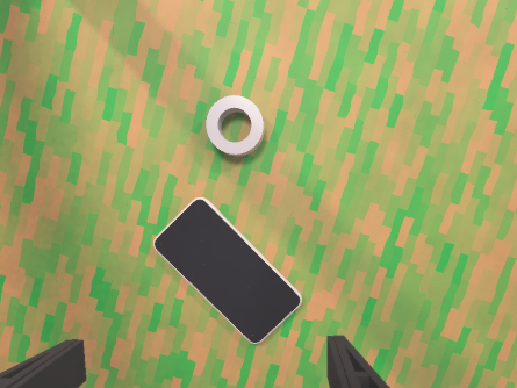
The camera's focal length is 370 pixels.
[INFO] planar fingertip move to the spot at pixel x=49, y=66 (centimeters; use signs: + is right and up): -20.7, 17.3
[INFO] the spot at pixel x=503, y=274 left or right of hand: right
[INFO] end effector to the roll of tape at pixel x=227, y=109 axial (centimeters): 25.0
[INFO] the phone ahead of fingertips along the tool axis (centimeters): 26.0
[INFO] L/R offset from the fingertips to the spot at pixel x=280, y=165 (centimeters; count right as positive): 1.9
